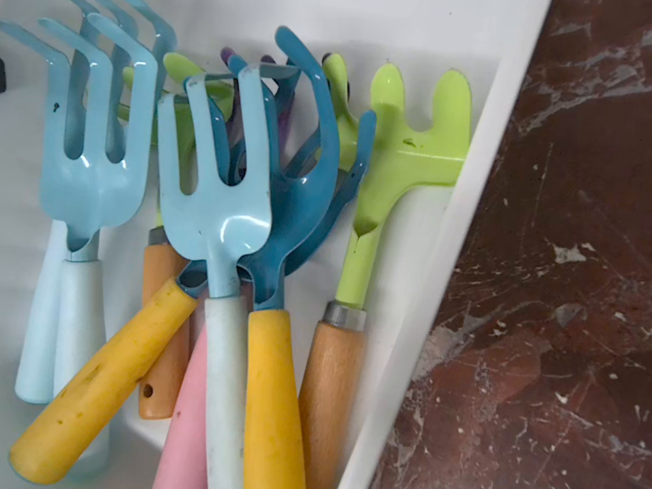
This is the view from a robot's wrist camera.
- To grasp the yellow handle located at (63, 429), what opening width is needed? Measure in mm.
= 22
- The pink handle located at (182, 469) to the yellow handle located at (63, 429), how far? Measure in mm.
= 51
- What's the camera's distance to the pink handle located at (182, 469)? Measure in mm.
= 202
